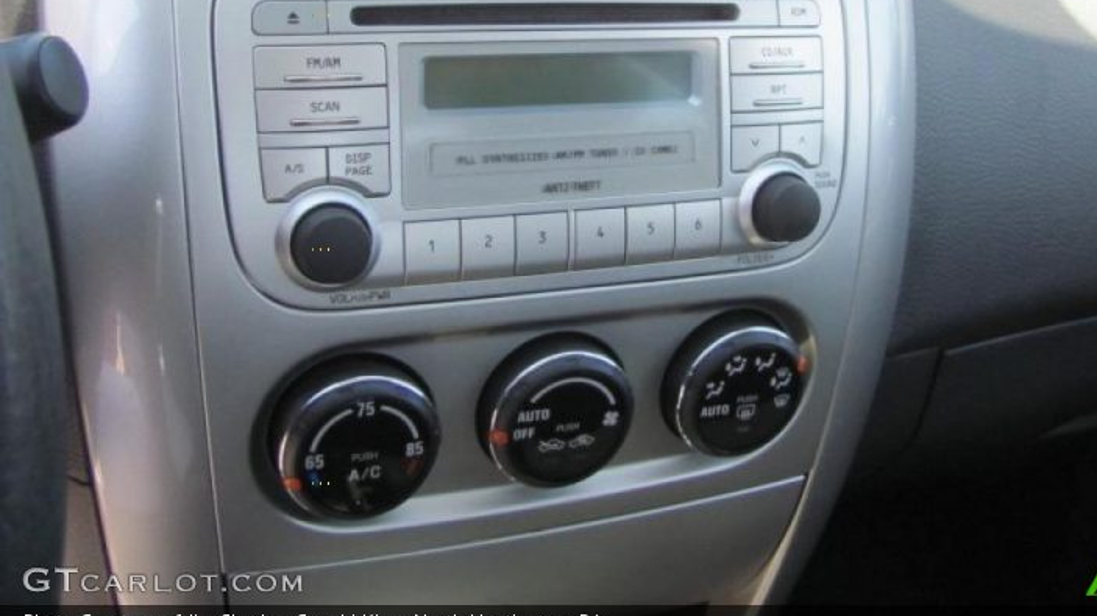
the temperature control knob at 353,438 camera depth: 24 in
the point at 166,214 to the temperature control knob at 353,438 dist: 4 in
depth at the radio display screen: 24 in
